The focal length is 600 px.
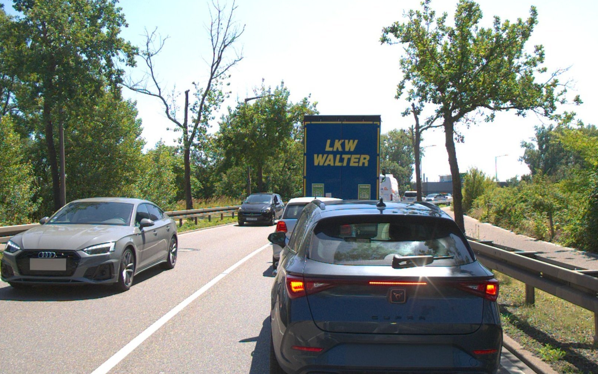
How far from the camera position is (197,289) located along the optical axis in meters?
9.64

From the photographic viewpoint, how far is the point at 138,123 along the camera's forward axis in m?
32.4

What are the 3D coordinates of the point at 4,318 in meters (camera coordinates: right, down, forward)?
(-3.56, 1.51, 7.19)

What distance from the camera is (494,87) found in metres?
14.3

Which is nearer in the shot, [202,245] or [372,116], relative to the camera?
[202,245]

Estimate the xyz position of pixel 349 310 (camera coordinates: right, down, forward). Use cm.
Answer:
(33, 76, 387)

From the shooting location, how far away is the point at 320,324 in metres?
3.87

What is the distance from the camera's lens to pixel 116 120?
29.0 metres

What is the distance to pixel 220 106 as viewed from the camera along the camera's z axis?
28815 millimetres

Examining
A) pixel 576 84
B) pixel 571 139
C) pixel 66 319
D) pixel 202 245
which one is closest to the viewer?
pixel 66 319

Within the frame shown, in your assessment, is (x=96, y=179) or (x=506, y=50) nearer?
(x=506, y=50)

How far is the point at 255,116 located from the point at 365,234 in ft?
112

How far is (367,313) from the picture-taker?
381cm

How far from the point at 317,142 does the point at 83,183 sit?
14.8m

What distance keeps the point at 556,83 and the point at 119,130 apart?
68.3ft

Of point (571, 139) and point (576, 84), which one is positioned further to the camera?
point (571, 139)

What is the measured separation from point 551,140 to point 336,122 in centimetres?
723

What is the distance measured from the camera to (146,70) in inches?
957

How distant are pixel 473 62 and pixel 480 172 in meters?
22.0

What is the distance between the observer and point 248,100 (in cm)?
4021

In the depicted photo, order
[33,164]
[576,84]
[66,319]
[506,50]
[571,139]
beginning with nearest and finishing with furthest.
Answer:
[66,319], [576,84], [506,50], [571,139], [33,164]

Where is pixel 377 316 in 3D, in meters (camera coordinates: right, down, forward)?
(0.49, 0.78, 3.77)

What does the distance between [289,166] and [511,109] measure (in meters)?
49.5
